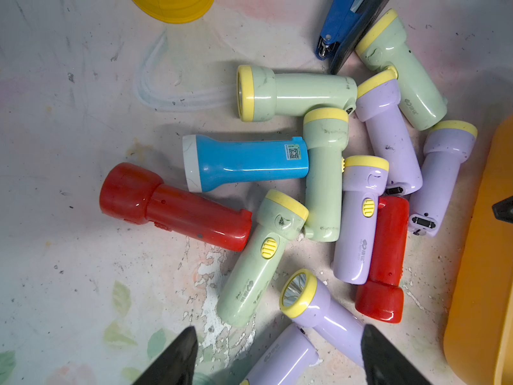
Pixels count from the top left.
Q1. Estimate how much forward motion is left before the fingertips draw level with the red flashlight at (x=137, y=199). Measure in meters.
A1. 0.098 meters

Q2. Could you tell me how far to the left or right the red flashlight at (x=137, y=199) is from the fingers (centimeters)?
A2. left: 11.6 centimeters

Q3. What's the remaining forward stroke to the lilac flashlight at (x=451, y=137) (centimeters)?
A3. 17.9 centimeters

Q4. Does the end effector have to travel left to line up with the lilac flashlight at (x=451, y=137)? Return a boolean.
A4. false

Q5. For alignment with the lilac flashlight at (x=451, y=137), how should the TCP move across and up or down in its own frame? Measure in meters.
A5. right: 0.189 meters and up: 0.044 meters

